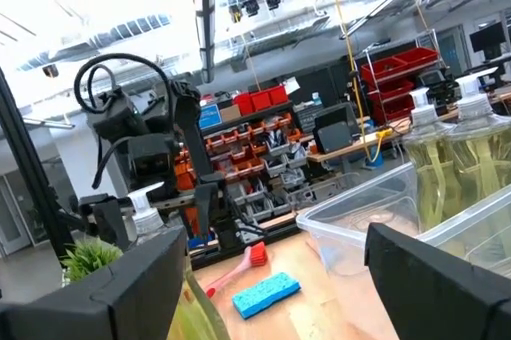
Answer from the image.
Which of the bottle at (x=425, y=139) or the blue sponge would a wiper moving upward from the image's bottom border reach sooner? the blue sponge
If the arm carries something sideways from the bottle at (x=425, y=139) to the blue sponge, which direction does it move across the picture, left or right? left
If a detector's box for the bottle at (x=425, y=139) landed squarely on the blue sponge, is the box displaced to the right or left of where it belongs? left
